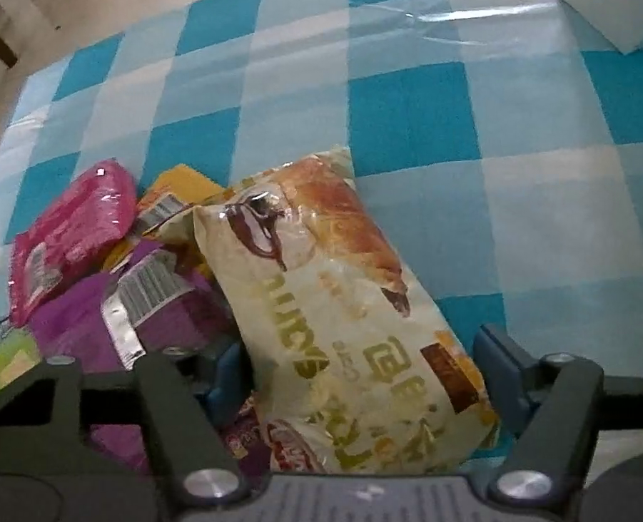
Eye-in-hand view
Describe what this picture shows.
Several colourful packets, including a large cream one with a croissant picture, lie on a checked cloth in front of a dark gripper.
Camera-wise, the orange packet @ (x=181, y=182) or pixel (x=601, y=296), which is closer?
Pixel (x=601, y=296).
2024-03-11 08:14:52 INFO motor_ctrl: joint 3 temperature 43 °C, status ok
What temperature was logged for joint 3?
43 °C
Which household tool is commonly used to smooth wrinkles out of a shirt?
An iron
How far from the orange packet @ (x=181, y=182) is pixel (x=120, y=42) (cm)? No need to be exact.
Approx. 17 cm.
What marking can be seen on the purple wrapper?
It has a striped barcode on a pale patch.
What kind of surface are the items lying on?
They are lying on a surface covered with a blue and white checked cloth.
